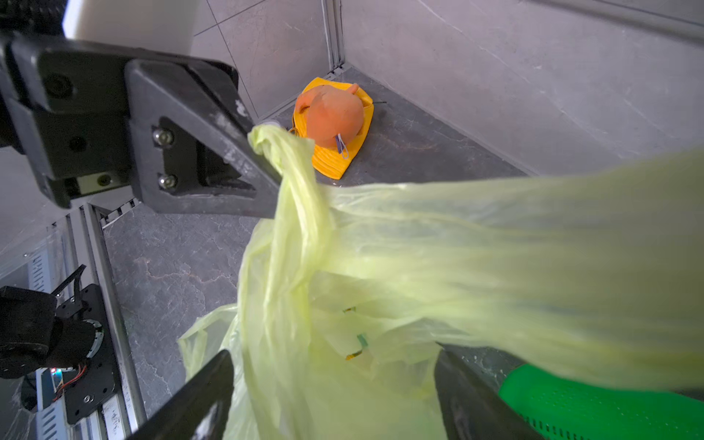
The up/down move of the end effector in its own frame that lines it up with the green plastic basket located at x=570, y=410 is 19.9 cm down.
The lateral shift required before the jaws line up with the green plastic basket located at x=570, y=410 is 24.7 cm to the right.
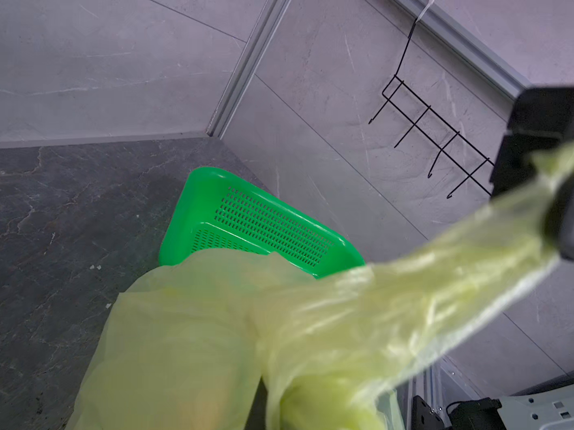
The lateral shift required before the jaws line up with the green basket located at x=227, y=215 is 9.5 cm to the left.
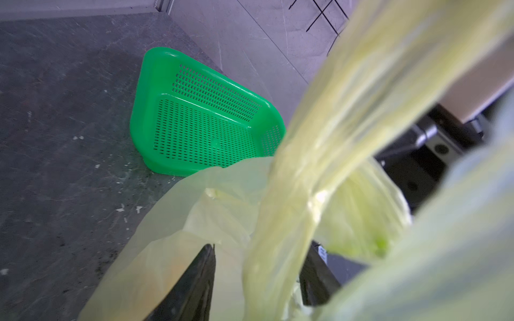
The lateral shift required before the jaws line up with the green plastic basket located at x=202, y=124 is 13.7 cm to the left.
